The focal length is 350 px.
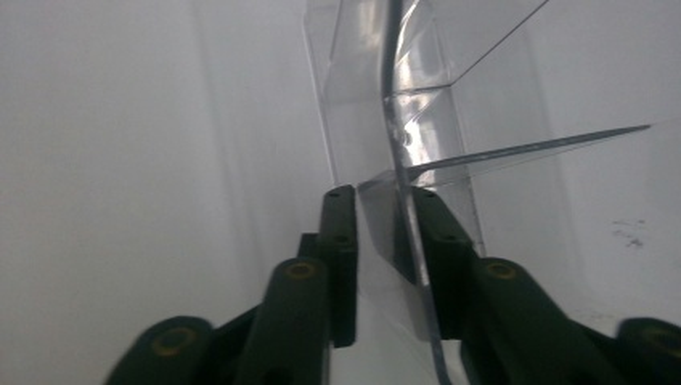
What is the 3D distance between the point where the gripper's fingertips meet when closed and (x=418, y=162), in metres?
0.050

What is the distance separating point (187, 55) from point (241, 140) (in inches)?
1.64

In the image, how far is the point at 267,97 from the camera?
0.147 metres

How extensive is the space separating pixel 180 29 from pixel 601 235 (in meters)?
0.211

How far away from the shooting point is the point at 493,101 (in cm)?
16.1

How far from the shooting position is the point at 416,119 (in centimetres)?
15.1

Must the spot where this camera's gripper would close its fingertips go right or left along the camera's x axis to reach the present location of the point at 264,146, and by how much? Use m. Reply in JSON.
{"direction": "left", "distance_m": 0.040}

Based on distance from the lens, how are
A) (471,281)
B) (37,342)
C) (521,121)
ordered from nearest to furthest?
(471,281) < (37,342) < (521,121)

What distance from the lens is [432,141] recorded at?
151 millimetres

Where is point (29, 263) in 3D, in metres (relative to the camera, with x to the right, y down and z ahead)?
(-0.114, 0.026, 0.128)

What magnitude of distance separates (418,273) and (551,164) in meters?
0.125

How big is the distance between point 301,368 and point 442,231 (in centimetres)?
4.1

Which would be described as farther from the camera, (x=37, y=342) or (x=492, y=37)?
(x=492, y=37)

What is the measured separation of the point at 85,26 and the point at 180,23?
0.117ft

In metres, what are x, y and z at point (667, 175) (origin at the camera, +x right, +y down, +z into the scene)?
(0.163, -0.009, 0.172)

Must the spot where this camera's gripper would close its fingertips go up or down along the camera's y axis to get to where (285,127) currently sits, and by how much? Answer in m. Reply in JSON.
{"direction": "up", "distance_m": 0.036}

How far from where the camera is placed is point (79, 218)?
132 millimetres

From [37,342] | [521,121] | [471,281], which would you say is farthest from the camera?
[521,121]

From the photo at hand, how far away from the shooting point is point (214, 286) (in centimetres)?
13.7

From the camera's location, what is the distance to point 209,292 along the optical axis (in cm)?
13.7

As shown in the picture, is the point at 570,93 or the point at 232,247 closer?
the point at 232,247

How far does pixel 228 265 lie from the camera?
13.8 cm

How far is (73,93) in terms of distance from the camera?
0.135 m

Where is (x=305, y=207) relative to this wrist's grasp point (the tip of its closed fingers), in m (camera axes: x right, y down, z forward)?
(-0.023, -0.002, 0.032)

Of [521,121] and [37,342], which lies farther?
[521,121]

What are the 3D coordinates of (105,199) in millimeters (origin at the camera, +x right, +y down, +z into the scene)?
(-90, 2, 134)
